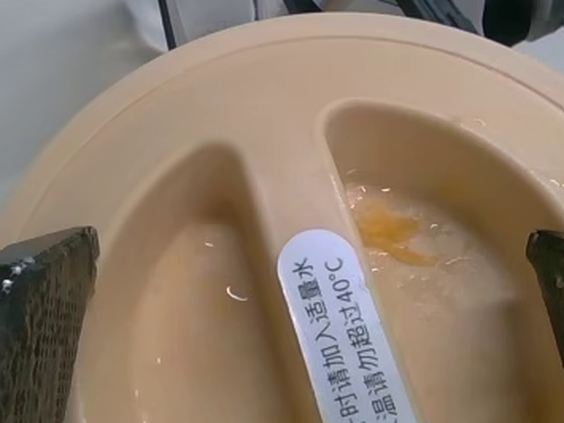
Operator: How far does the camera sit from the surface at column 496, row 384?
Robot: It's about 4.1 inches away.
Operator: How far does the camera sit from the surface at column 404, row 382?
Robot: It's about 3.5 inches away.
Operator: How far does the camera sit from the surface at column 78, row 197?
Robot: It's about 4.2 inches away.
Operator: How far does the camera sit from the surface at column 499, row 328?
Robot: It's about 4.2 inches away.
